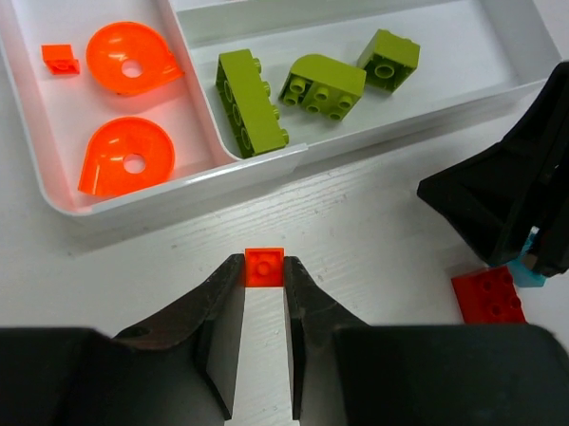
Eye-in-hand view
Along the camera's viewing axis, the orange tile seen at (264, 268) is 0.146 m out.
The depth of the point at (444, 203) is 0.231 m.
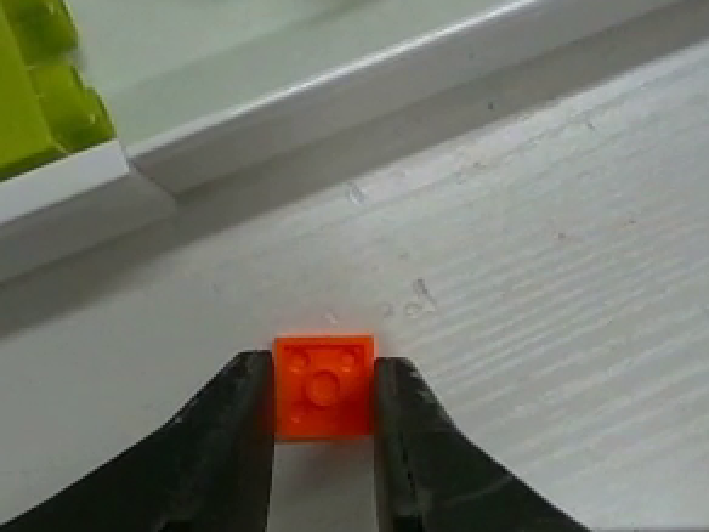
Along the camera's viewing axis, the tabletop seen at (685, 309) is 0.156 m out.
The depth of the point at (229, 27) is 0.153 m.
